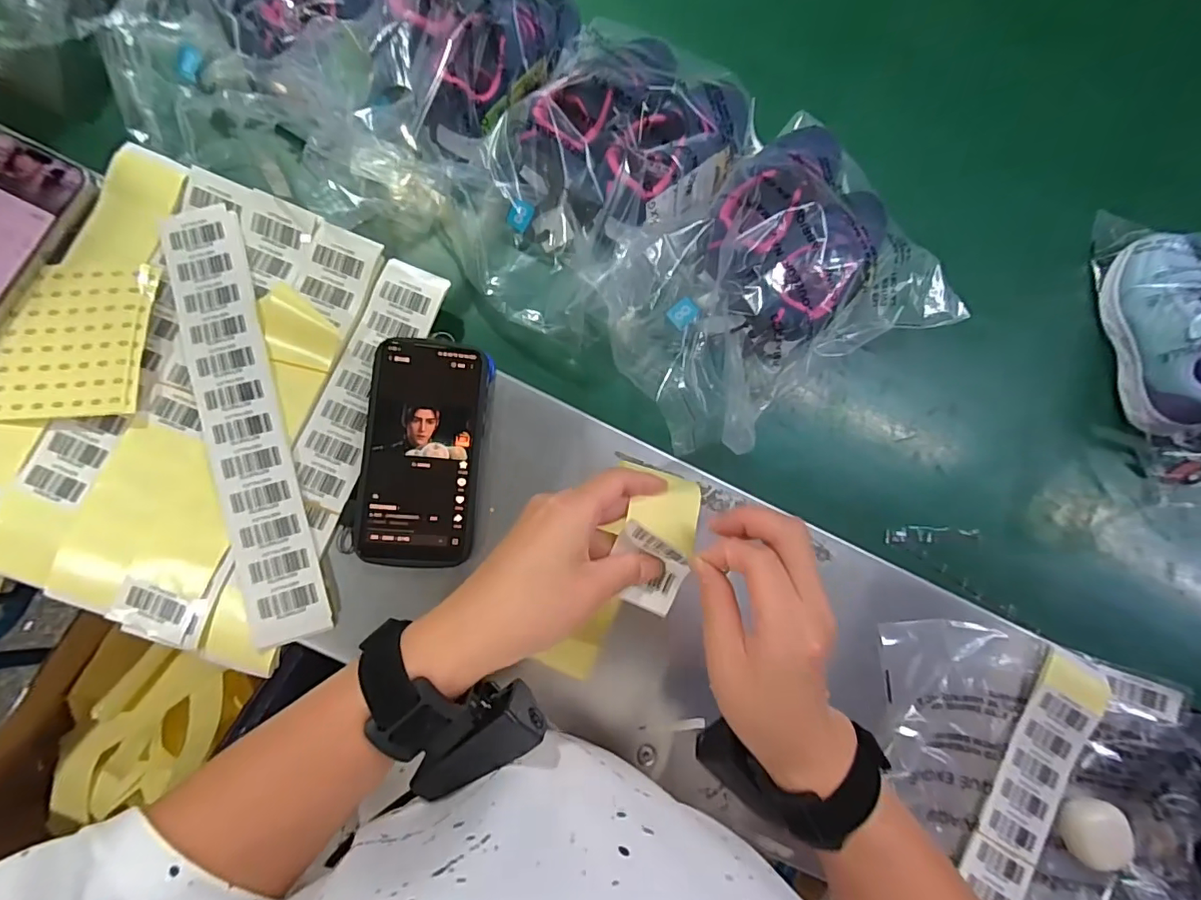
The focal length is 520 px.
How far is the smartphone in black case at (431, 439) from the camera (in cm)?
38.7
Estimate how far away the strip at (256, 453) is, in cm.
37.9
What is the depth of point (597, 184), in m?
0.382
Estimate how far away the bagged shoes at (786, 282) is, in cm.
42.9
